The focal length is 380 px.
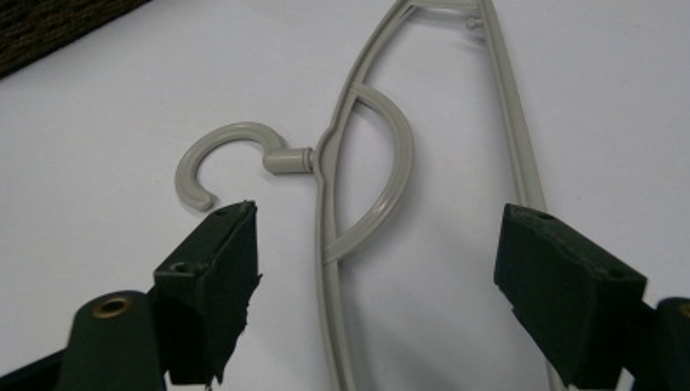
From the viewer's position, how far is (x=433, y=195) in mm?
189

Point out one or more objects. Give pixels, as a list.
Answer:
- grey hanger (364, 164)

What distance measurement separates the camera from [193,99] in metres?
0.256

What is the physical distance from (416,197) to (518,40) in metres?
0.150

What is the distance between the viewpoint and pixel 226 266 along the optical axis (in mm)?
77

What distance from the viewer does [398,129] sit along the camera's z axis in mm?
205

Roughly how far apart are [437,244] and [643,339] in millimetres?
108

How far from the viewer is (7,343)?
0.553 ft

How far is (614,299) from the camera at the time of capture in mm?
67

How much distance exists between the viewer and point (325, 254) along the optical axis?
0.164 meters

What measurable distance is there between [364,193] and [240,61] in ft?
0.505

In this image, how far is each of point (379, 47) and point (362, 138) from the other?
8.0cm

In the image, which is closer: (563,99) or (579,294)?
(579,294)

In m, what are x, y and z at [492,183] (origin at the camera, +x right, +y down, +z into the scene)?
(0.074, -0.006, 0.190)

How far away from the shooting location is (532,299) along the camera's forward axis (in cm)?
8.6

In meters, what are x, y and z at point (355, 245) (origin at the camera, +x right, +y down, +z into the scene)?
(0.004, 0.022, 0.165)

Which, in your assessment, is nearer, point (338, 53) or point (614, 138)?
point (614, 138)

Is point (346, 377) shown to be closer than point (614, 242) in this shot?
Yes
